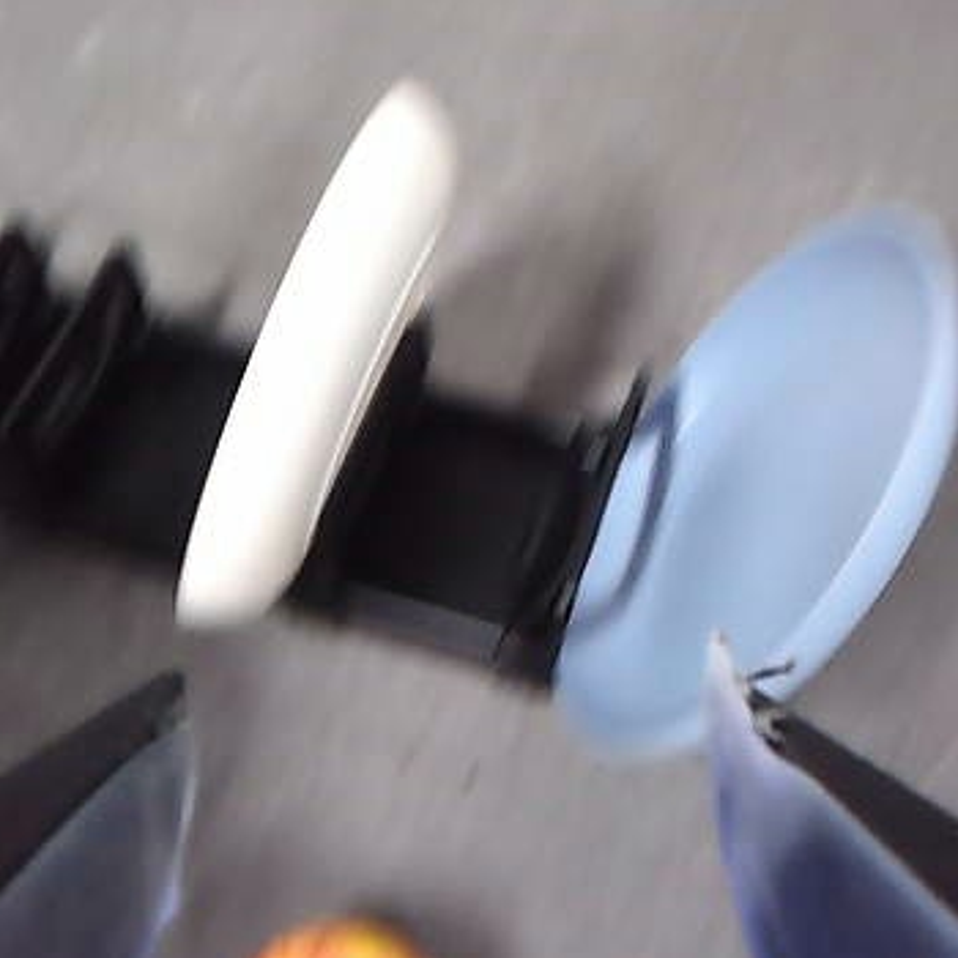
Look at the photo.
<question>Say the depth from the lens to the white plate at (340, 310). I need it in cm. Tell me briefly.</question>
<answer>About 34.0 centimetres from the camera.</answer>
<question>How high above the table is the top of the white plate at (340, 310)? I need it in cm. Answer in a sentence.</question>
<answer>Its top is 19.7 centimetres up.</answer>
